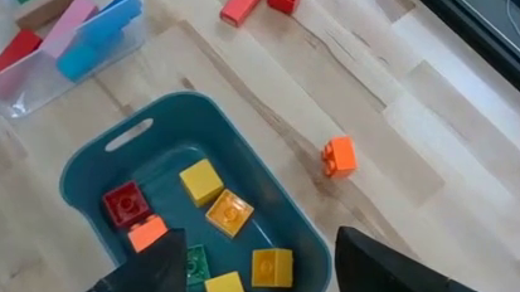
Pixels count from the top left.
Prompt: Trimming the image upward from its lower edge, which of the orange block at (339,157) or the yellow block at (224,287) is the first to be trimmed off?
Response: the yellow block

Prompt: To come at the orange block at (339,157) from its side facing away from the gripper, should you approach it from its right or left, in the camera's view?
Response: right

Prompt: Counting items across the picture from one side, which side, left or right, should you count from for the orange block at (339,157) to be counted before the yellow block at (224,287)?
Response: right

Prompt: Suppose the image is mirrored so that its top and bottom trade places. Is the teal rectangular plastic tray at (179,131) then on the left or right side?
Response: left

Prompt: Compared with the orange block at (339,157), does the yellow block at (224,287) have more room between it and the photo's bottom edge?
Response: no

